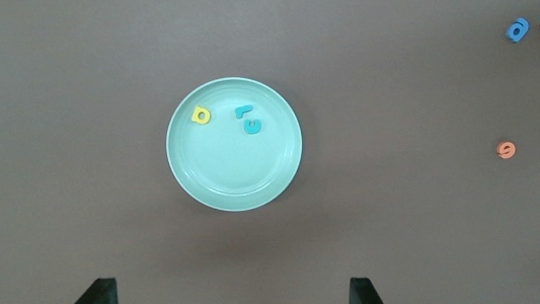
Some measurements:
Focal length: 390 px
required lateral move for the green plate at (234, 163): Left
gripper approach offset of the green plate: 43 cm
